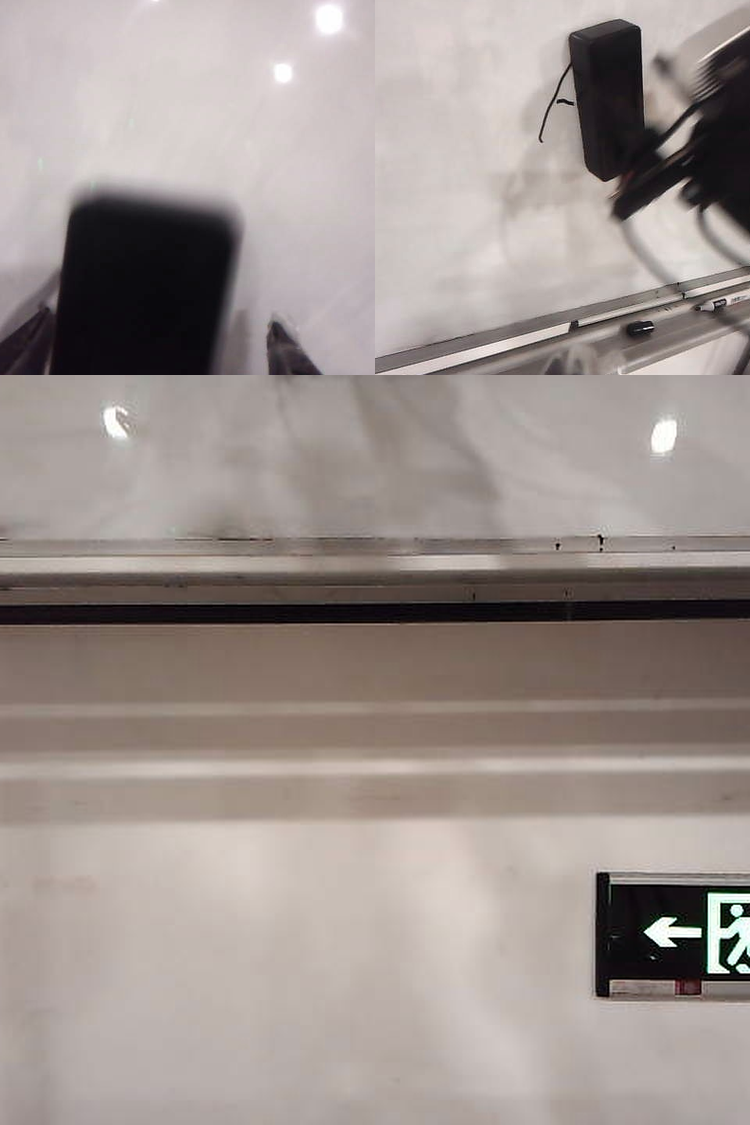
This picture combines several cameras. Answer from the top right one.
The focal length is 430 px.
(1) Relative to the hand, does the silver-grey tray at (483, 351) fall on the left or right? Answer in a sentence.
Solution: To bring the tool in line with the silver-grey tray at (483, 351), nudge it left.
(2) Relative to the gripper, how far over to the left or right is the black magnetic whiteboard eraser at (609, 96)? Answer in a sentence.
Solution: The left/right gap between the gripper fingers and the black magnetic whiteboard eraser at (609, 96) measures 1.0 cm right.
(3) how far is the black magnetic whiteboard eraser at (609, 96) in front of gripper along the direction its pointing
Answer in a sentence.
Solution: Looking down the gripper's axis, the fingertips are behind the black magnetic whiteboard eraser at (609, 96) by 26.4 cm.
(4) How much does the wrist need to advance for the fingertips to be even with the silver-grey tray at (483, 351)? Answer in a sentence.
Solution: The axial distance from the jaws to the silver-grey tray at (483, 351) is 24.3 cm.
